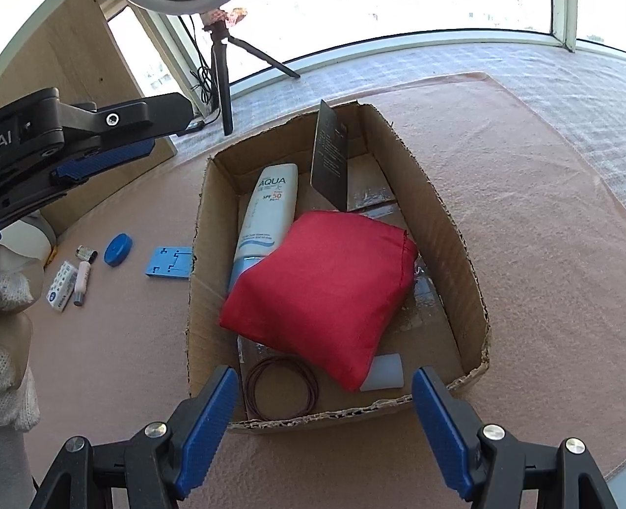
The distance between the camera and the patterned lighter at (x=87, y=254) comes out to 39.1 cm.
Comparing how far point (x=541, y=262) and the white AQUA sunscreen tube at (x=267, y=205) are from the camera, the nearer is point (x=541, y=262).
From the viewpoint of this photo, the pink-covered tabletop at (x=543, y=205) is 21.8 cm away.
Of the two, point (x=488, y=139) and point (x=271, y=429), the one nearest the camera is point (x=271, y=429).
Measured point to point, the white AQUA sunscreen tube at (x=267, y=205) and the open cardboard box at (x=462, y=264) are 16.6 cm apart.
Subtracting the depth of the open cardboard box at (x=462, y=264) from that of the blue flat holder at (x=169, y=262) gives 15.2 cm.
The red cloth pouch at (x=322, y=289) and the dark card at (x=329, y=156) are 13.2 cm apart.
